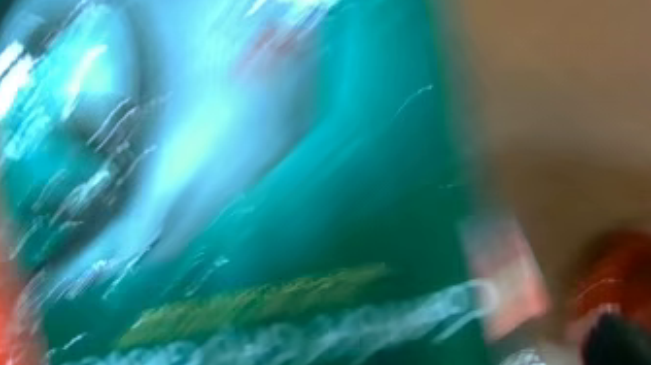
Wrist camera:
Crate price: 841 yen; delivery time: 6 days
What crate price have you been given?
The crate price is 841 yen.
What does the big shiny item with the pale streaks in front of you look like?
It looks like a glossy green plastic packet with blurred printing on it.
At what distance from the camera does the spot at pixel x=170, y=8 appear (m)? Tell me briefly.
0.148 metres, roughly.
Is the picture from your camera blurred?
Yes, the picture is heavily blurred.
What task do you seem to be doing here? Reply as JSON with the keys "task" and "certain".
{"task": "moving near or handling a shiny green packet", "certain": false}
